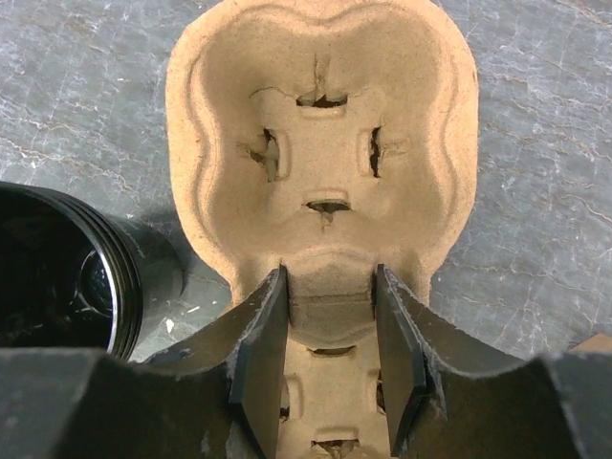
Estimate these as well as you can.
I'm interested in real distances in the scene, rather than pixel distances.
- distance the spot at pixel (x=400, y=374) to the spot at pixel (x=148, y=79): 23.8 cm
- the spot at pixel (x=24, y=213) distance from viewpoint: 18.2 cm
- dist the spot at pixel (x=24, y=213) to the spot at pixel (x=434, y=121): 17.1 cm
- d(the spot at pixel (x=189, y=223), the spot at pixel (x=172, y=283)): 9.1 cm
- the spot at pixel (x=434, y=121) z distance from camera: 14.3 cm
